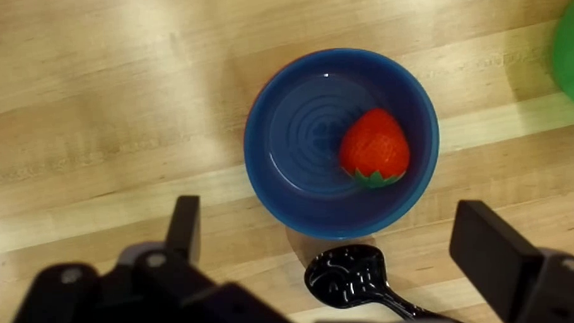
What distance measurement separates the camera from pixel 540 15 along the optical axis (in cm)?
34.4

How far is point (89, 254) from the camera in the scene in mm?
349

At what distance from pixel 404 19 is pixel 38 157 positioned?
28.3 centimetres

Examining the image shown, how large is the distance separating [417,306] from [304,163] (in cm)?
14.8

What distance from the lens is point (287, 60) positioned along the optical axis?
13.08 inches

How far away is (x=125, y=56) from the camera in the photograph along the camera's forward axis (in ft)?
1.05

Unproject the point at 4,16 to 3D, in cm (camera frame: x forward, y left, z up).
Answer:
(30.5, 19.5, 10.1)

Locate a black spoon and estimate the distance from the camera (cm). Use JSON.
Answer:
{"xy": [348, 277], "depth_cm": 35.0}

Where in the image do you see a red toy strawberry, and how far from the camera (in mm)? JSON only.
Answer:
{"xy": [376, 144], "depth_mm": 292}

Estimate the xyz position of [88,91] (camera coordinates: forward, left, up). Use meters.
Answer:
(0.322, 0.143, 0.051)

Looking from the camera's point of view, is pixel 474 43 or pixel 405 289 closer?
pixel 474 43

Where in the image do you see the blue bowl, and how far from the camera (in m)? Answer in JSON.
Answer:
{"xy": [307, 129], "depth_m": 0.325}

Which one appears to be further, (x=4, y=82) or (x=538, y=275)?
(x=4, y=82)

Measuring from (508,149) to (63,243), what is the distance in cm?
34.7

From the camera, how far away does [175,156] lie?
33.9cm

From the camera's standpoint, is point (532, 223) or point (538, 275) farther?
point (532, 223)

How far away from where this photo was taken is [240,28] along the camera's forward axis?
1.063 feet

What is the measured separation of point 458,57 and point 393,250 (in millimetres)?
153

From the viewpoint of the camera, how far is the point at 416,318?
366 mm

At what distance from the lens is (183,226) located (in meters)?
0.13
